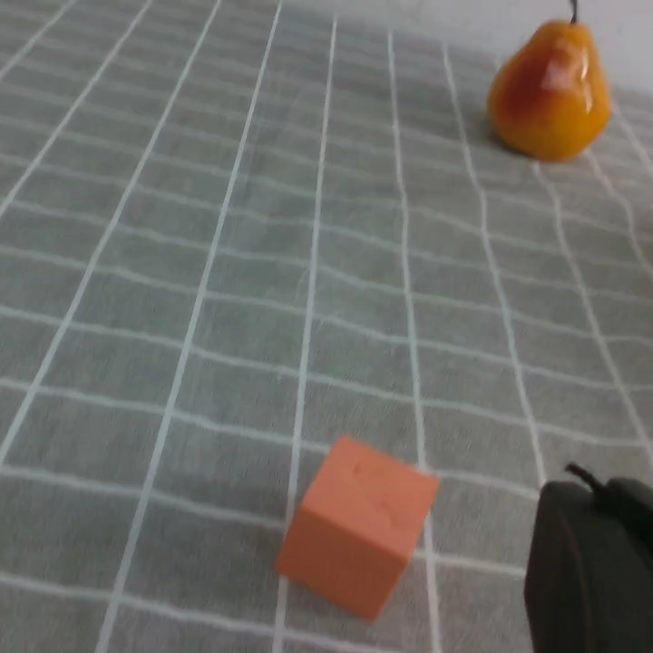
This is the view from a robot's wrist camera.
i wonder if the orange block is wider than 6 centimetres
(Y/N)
N
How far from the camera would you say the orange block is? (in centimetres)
24.1 centimetres
